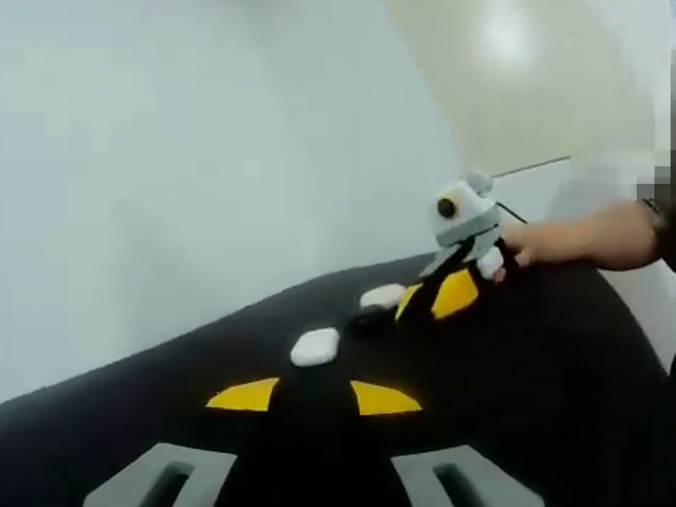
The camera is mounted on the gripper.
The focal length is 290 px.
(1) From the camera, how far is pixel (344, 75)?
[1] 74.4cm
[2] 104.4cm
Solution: [1]
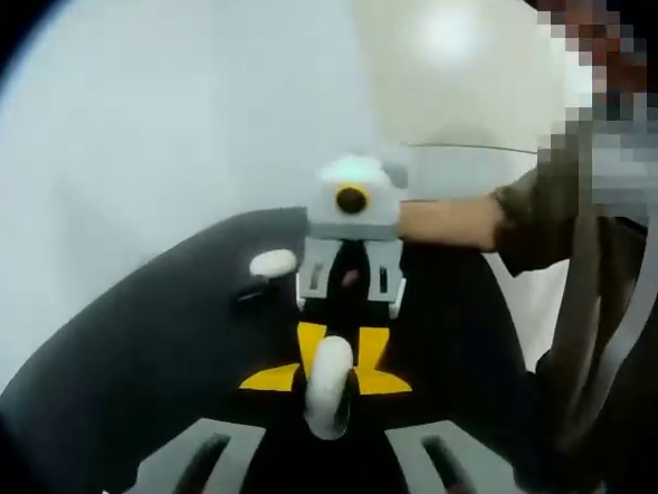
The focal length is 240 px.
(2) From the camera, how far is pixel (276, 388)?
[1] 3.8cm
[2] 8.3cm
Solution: [2]
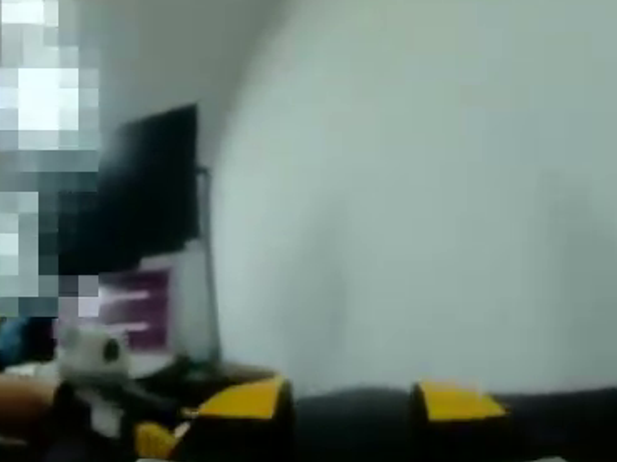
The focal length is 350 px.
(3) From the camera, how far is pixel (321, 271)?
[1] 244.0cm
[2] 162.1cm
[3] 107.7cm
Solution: [3]
